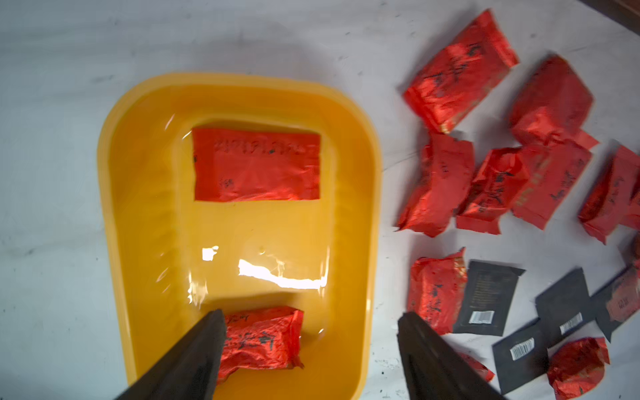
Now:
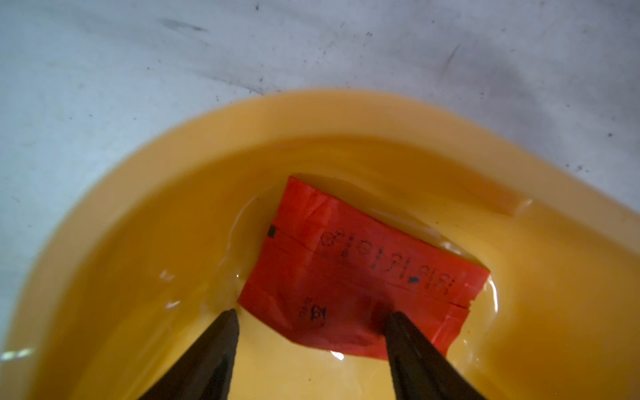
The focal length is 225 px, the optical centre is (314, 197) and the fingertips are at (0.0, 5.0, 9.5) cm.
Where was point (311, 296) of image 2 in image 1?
[222, 176]
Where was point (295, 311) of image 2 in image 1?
[217, 187]
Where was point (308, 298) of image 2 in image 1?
[220, 178]
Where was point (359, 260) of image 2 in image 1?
[240, 152]
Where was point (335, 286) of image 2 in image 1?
[232, 168]
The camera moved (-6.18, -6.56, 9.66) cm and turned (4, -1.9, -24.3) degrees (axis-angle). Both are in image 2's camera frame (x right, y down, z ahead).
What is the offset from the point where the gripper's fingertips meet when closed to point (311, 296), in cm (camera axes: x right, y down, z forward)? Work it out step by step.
Same point in image 1: (222, 176)
Lens distortion: small
Corrected for the turn = (222, 176) rotated by (-4, 1.9, 24.3) degrees = (244, 158)
Shift in y = 158 - 296 = -138 px
Pixels from centre = 158 - 197 = -39 px
Depth = (focal length * move down - pixels from centre * move ahead) / shift = (225 * (-6.56) - (-39) * 9.66) / (-138) = (-1476 - (-376.74)) / (-138) = -1099.26 / (-138) = 8.0 cm
Right of the camera: about -0.1 cm
Down from the camera: about 3.3 cm
Offset = (right, down, depth) - fingertips = (-0.1, 3.3, 8.0) - (0.0, 5.0, 9.5) = (-0.1, -1.7, -1.5) cm
Would closing now pinch that exact spot? no
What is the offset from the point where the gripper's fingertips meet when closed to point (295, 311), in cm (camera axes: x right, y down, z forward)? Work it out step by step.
Same point in image 1: (217, 187)
Lens distortion: small
Corrected for the turn = (217, 187) rotated by (-4, 1.9, 24.3) degrees = (235, 166)
Shift in y = 166 - 311 = -145 px
Pixels from centre = 166 - 197 = -31 px
Depth = (focal length * move down - pixels from centre * move ahead) / shift = (225 * (-6.56) - (-31) * 9.66) / (-145) = (-1476 - (-299.46)) / (-145) = -1176.54 / (-145) = 8.1 cm
Right of the camera: about -0.7 cm
Down from the camera: about 3.9 cm
Offset = (right, down, depth) - fingertips = (-0.7, 3.9, 8.1) - (0.0, 5.0, 9.5) = (-0.7, -1.1, -1.4) cm
Would closing now pinch that exact spot? maybe
